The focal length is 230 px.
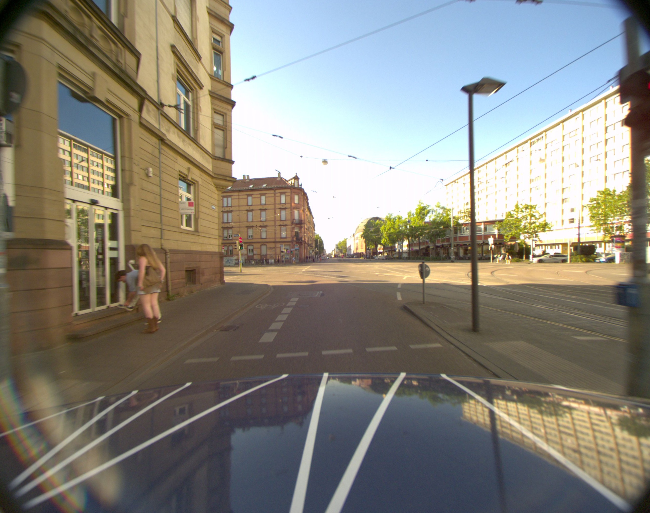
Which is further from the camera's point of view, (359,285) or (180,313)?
(359,285)

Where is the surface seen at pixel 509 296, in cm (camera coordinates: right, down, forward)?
(833, 169, 1035)

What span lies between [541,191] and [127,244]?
94.7 meters

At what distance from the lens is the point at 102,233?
5.88 metres

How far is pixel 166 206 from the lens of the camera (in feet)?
26.2

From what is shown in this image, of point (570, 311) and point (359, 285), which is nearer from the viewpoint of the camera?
point (570, 311)

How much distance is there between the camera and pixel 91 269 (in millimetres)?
5581

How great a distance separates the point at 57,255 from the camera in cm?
376

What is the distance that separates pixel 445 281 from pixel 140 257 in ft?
57.9

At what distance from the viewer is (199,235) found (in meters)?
10.0

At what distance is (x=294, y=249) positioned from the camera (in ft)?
162

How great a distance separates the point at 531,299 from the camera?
9.74 meters

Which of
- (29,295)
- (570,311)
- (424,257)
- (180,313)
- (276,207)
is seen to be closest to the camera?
(29,295)

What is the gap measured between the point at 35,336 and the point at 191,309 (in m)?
3.50

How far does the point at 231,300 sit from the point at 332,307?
3.86 metres

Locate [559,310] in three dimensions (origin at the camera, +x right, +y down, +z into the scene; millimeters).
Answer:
(7682, 1711, 7517)

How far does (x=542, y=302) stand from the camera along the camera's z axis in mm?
9091

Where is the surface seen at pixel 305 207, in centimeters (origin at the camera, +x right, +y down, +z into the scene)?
(-495, -1231, 5469)

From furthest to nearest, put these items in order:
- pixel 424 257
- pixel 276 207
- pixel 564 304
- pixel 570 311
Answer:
pixel 424 257 → pixel 276 207 → pixel 564 304 → pixel 570 311

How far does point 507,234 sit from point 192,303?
4955cm

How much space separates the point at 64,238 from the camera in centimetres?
419

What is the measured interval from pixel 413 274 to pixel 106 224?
22962 millimetres

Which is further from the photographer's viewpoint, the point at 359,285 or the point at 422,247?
the point at 422,247
